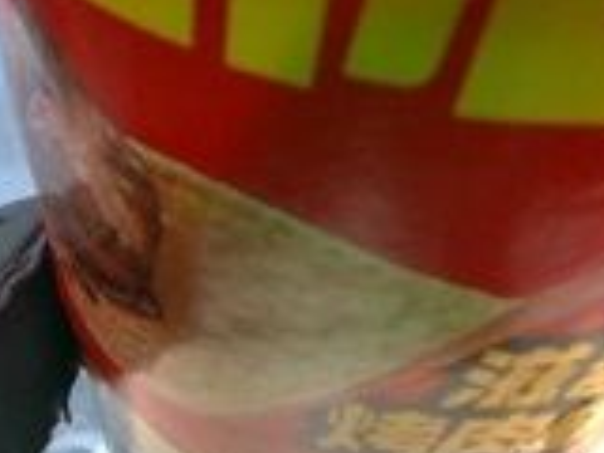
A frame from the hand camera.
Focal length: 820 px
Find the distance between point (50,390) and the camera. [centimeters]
8.7 cm

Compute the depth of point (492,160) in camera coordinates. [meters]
0.045 m

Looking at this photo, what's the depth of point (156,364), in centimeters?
6.6 cm

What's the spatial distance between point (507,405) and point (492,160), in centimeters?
2.5 cm

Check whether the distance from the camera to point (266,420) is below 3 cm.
No

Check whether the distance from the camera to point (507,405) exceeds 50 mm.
Yes

